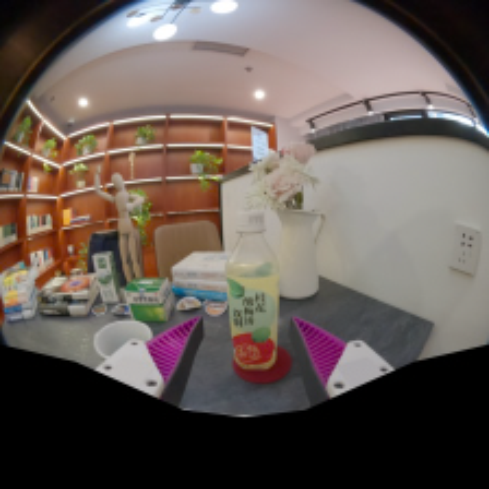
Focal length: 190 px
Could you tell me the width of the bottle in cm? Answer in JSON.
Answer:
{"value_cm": 5.1}
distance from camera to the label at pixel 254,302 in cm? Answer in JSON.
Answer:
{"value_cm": 18.3}
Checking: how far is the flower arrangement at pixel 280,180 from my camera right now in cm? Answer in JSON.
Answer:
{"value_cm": 36.1}
